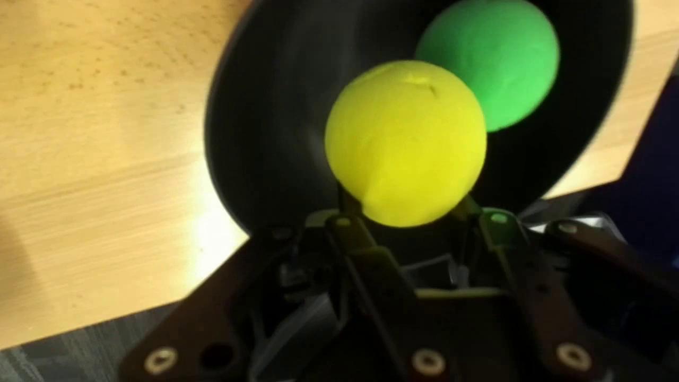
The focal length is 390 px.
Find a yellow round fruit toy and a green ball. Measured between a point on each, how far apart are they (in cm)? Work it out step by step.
Yellow round fruit toy: pixel (406, 128), depth ≈ 12.6 cm
Green ball: pixel (489, 40), depth ≈ 13.7 cm
Difference across the image ≈ 4.5 cm
Depth difference = 13.7 − 12.6 = 1.1 cm
Total distance = √(difference across the image² + depth difference²) = √(4.5² + 1.1²) = 4.6 cm
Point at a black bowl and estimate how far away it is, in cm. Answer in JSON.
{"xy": [307, 43], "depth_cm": 18.5}
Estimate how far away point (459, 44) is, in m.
0.142
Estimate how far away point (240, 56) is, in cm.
13.5
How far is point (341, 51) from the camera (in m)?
0.192
